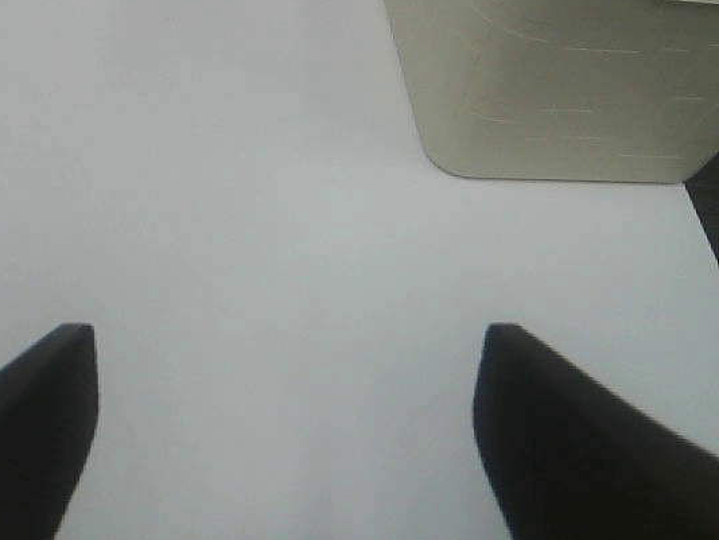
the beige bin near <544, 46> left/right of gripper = right
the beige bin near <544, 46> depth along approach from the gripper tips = 0.280 m
